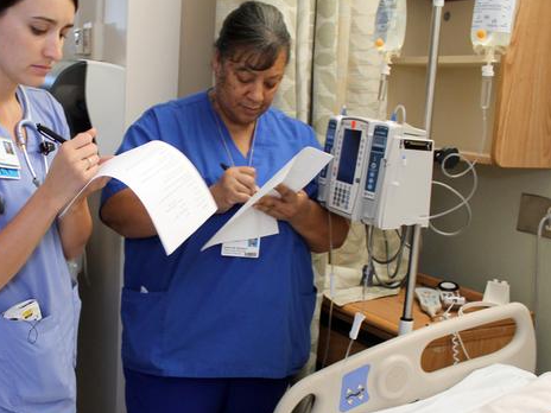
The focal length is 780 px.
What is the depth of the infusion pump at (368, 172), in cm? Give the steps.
Edges: (319, 177), (432, 177)
Real size ≈ 25.1 cm
Apparent size = 432 − 319 = 113 px
Distance = focal length × real size ÷ apparent size = 780 × 25.1 ÷ 113 = 173.3 cm
